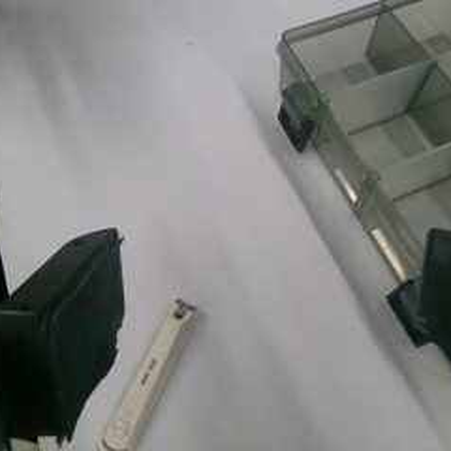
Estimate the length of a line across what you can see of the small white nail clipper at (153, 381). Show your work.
Physical span ≈ 1.4 cm
Opposite edges: (135, 372), (164, 387)
Apparent span = √((164 - 135)² + (387 - 372)²) = 33 px
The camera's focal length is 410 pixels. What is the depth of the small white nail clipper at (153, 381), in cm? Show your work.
Depth = focal length × physical span / apparent span = 410 × 1.4 / 33 = 17.4 cm
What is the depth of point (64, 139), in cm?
24.2
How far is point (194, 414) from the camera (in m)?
0.179
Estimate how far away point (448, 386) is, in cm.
18.2
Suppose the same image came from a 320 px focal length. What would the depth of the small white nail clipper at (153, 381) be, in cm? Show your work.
Depth = focal length × physical span / apparent span = 320 × 1.4 / 33 = 13.6 cm
